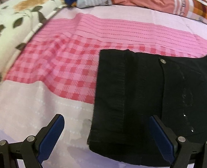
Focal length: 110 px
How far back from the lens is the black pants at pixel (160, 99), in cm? 13.9 cm.
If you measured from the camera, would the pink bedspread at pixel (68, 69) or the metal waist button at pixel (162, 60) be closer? The metal waist button.
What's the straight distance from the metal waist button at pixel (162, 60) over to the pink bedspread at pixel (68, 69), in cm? 17.5 cm.
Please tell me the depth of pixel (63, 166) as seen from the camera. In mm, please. 120 mm.
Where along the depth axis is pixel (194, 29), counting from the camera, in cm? 28.4 cm.
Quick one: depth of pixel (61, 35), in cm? 26.8 cm.
